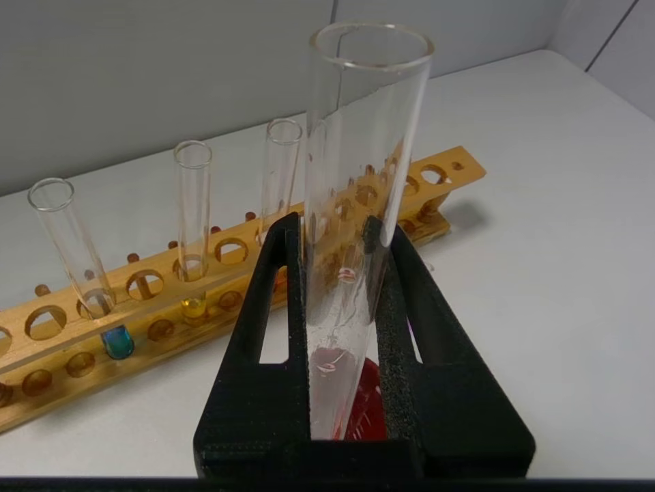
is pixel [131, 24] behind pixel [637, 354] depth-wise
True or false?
False
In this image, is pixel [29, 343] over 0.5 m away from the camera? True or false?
False
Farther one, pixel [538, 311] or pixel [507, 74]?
Pixel [507, 74]
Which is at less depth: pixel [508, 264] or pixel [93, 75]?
Pixel [93, 75]
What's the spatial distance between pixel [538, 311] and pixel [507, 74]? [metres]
0.374 m
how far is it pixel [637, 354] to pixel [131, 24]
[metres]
0.507 m
